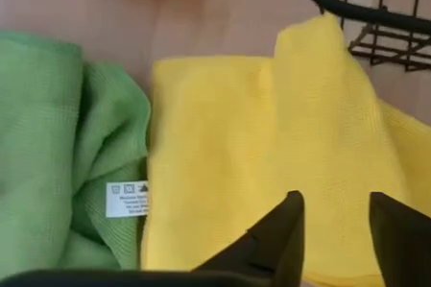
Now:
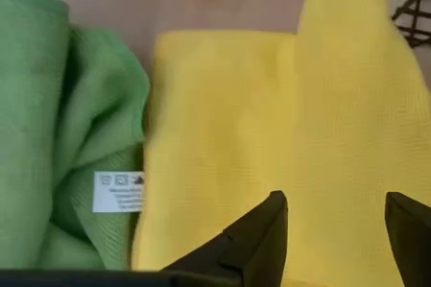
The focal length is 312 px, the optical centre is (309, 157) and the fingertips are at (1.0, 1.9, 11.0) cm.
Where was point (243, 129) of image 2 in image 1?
[231, 140]
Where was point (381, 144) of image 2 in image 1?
[342, 151]
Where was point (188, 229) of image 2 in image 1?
[190, 229]
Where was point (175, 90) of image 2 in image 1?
[171, 110]
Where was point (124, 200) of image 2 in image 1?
[132, 205]
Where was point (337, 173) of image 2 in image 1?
[309, 176]
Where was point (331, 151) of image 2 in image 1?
[303, 158]
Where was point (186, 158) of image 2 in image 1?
[184, 168]
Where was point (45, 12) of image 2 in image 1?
[65, 55]
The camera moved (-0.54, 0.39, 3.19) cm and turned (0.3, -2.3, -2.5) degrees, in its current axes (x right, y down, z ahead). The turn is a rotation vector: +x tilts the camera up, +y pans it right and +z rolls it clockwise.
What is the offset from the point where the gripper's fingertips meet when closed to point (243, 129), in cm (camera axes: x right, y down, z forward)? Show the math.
Match in image 1: (231, 140)
Lens distortion: small
Corrected for the turn = (231, 140) rotated by (-0.3, 2.3, 2.5) degrees = (245, 139)
Shift in y = 139 - 129 = 10 px
Pixels from centre = 139 - 157 = -18 px
Depth = (focal length * move down - pixels from centre * move ahead) / shift = (312 * 0.39 - (-18) * 3.19) / 10 = (121.68 - (-57.42)) / 10 = 179.1 / 10 = 17.9 cm
Right of the camera = (x - centre x) * depth / focal length = (243 - 309) * 17.9 / 312 = -3.8 cm
Down from the camera = (y - centre y) * depth / focal length = (129 - 157) * 17.9 / 312 = -1.6 cm
From the fingertips = (right, down, depth) - fingertips = (-3.8, -1.6, 17.9) - (1.0, 1.9, 11.0) = (-4.8, -3.5, 6.9) cm
Is that point where the fingertips would close? no
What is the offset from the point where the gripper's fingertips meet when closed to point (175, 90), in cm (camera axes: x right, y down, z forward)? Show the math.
Match in image 1: (171, 110)
Lens distortion: small
Corrected for the turn = (171, 110) rotated by (-0.3, 2.3, 2.5) degrees = (188, 107)
Shift in y = 107 - 90 = 17 px
Pixels from centre = 107 - 157 = -50 px
Depth = (focal length * move down - pixels from centre * move ahead) / shift = (312 * 0.39 - (-50) * 3.19) / 17 = (121.68 - (-159.5)) / 17 = 281.18 / 17 = 16.5 cm
Right of the camera = (x - centre x) * depth / focal length = (175 - 309) * 16.5 / 312 = -7.1 cm
Down from the camera = (y - centre y) * depth / focal length = (90 - 157) * 16.5 / 312 = -3.5 cm
From the fingertips = (right, down, depth) - fingertips = (-7.1, -3.5, 16.5) - (1.0, 1.9, 11.0) = (-8.1, -5.4, 5.5) cm
Is that point where the fingertips would close? no
